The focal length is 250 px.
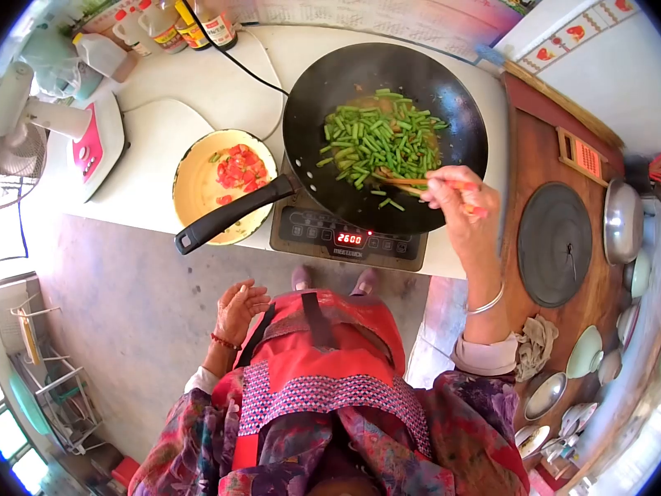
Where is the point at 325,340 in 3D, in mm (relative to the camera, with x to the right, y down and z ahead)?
(-8, 135, 355)

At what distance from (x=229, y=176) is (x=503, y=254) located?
0.601m

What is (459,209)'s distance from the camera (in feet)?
0.741

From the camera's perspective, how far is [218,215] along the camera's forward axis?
11.84 inches

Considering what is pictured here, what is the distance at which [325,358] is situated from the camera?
0.826 ft

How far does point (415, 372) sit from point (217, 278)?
3.503 ft

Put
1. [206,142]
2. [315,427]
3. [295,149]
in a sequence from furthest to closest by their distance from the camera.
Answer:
1. [206,142]
2. [295,149]
3. [315,427]

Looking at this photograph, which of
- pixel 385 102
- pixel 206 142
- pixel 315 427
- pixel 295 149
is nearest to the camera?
pixel 315 427

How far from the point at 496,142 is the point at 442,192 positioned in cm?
40.6

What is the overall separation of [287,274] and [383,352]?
2.622 feet

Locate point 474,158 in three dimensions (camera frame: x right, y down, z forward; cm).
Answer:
(23.7, -14.7, 35.2)

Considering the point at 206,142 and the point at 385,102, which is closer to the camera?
the point at 385,102

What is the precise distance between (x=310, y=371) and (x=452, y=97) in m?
0.462

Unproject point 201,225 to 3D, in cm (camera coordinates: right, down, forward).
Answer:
(-16.5, -2.8, 29.5)

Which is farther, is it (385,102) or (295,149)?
(385,102)

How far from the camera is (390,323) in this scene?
1.959 feet

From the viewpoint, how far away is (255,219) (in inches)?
18.97

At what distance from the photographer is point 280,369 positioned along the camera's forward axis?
0.864 feet

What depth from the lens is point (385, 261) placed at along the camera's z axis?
1.453 ft

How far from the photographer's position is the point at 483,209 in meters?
0.206

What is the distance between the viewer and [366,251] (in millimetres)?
441

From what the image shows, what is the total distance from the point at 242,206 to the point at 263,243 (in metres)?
0.184
